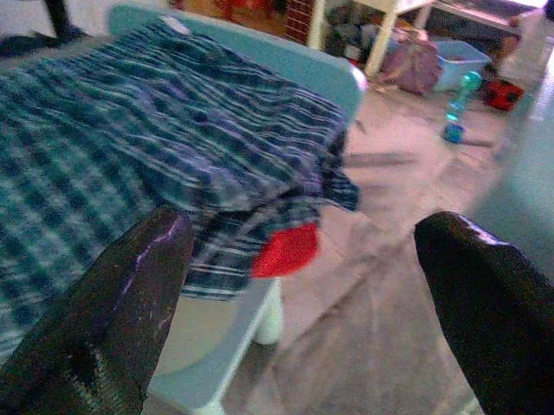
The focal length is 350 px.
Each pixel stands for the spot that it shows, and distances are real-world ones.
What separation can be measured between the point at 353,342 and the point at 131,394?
82.5 cm

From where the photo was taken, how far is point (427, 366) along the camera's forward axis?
0.795 meters

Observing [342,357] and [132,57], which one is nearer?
[132,57]

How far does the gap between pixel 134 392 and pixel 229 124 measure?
18.9cm

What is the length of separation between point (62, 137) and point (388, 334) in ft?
2.711

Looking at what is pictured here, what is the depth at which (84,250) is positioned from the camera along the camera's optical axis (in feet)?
0.588

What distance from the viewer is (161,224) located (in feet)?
0.279

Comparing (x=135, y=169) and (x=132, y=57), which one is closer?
(x=135, y=169)

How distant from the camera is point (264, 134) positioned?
0.836 feet

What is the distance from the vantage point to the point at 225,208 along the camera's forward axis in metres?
0.187

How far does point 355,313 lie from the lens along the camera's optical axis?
0.865 meters

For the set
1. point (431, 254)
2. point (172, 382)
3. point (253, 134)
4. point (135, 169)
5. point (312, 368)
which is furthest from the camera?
point (312, 368)

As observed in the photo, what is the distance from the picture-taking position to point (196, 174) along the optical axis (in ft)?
0.619

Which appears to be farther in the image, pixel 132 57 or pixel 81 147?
pixel 132 57

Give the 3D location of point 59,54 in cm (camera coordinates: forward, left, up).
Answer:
(25.5, 15.9, 11.1)

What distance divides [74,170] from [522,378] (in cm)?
20.5

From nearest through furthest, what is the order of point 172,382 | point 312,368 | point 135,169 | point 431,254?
point 431,254, point 135,169, point 172,382, point 312,368

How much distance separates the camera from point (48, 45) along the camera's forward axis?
0.914 ft

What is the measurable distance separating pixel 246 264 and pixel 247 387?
2.009 ft

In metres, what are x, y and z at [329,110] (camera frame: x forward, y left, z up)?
(0.288, -0.043, 0.078)

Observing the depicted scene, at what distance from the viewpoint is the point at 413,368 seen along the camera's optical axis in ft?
2.587

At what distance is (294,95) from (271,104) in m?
0.026

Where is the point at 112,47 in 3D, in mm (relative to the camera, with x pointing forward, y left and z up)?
(269, 127, 122)
